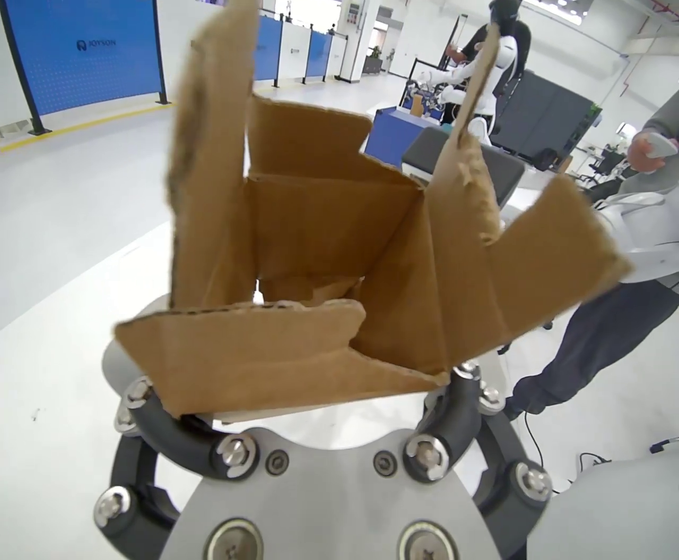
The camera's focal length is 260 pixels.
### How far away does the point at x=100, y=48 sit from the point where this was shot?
The camera is 1936 mm from the point at x=100, y=48.

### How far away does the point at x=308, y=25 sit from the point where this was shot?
Maybe 4560 mm.

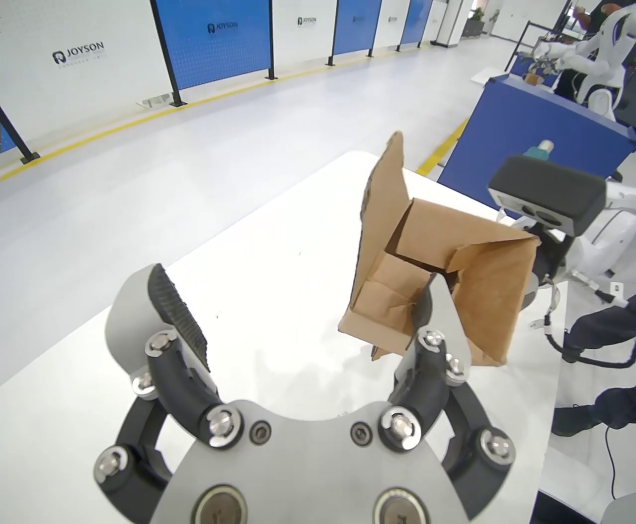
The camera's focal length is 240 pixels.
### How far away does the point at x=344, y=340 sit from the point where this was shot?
The camera is 349 mm from the point at x=344, y=340.

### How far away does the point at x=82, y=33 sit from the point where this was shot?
Maybe 1503 mm.

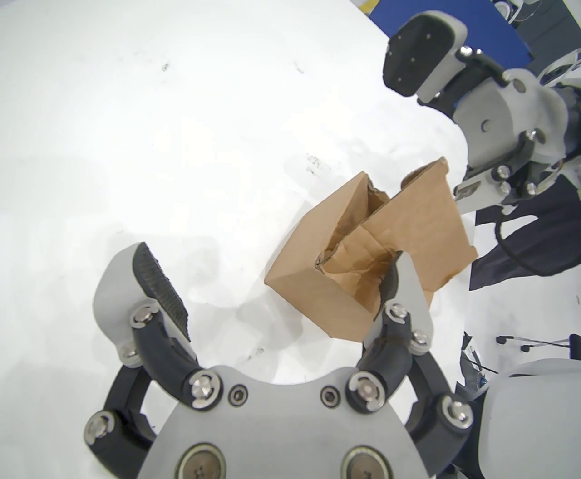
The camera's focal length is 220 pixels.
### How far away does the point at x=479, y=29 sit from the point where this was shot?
The camera is 744 mm from the point at x=479, y=29.

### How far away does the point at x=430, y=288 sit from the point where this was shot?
Maybe 140 mm.

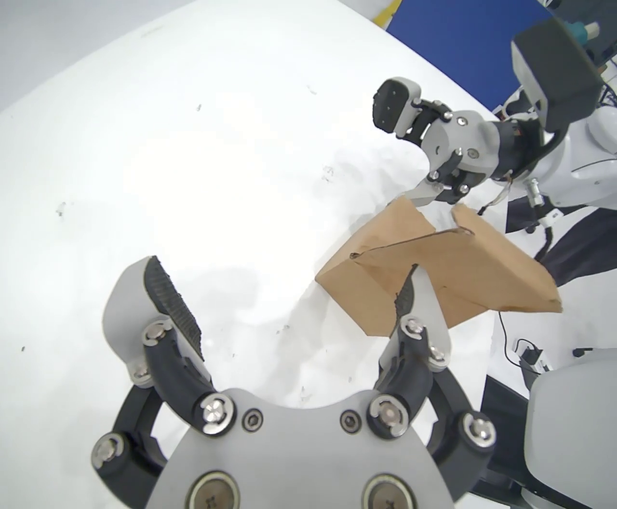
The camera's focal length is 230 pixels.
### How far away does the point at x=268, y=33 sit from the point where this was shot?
The camera is 336 mm from the point at x=268, y=33.

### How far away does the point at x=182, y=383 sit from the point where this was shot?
Maybe 66 mm.

